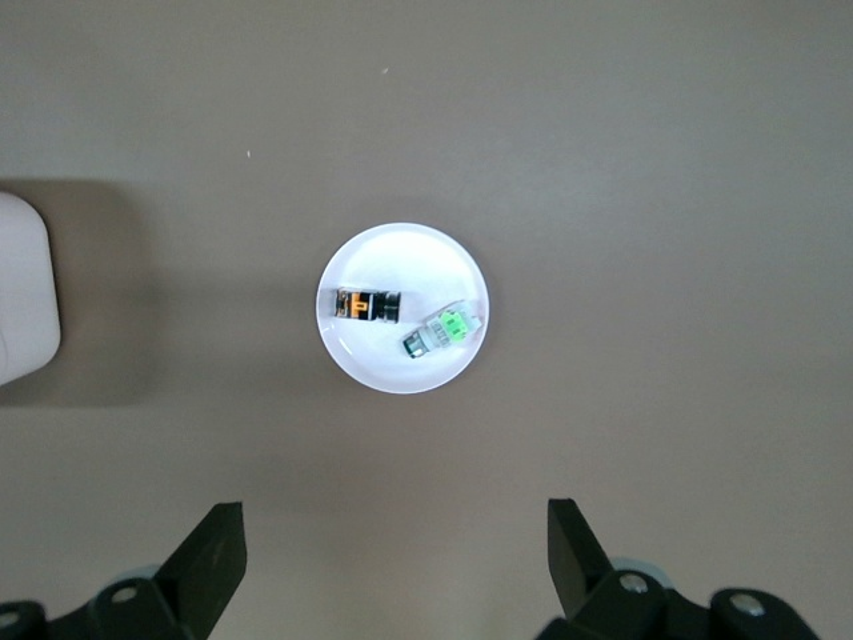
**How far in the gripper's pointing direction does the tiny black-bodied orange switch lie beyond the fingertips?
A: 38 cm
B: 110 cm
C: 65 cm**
A: 38 cm

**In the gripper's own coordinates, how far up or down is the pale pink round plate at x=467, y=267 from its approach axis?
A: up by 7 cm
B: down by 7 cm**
A: up by 7 cm

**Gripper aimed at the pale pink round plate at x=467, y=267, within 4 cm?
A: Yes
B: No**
B: No

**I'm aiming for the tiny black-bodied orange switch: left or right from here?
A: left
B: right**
A: left

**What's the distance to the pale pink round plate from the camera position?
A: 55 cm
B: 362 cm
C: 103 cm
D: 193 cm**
A: 55 cm

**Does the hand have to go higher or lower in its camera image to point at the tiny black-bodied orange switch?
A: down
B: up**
B: up

